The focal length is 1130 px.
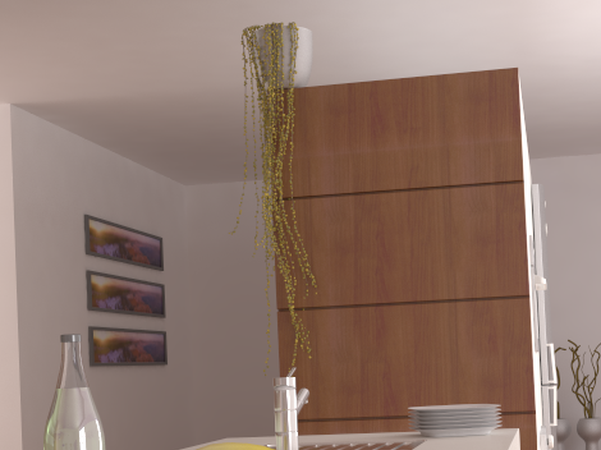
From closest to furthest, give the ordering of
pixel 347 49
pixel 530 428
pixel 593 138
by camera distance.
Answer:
pixel 530 428, pixel 347 49, pixel 593 138

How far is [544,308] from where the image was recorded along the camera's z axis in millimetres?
5829

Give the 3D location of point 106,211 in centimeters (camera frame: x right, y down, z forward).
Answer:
(-127, -8, 753)

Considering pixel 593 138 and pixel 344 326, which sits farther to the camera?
pixel 593 138

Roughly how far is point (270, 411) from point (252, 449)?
713 cm

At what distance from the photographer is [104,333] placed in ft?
23.9

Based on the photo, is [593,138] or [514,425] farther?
[593,138]

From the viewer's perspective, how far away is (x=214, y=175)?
8.80 m

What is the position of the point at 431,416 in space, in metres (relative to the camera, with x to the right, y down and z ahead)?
(0.33, 0.48, 2.79)

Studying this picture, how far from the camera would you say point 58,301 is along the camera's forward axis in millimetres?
6672

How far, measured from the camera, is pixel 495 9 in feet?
16.3

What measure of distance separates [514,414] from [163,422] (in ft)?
15.7

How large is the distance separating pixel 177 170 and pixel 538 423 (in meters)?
4.65

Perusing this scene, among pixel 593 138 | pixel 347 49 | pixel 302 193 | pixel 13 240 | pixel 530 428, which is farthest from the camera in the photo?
pixel 593 138

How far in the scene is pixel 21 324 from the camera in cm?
618

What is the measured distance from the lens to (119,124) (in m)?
6.92

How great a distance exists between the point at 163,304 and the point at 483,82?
484cm

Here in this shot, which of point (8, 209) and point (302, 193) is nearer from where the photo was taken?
point (302, 193)

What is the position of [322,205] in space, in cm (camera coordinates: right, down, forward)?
(8, -7, 408)

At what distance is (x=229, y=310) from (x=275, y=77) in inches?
198

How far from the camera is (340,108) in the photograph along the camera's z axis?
4.11 metres

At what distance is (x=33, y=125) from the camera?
6.57 m

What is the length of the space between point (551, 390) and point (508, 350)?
2.12 m
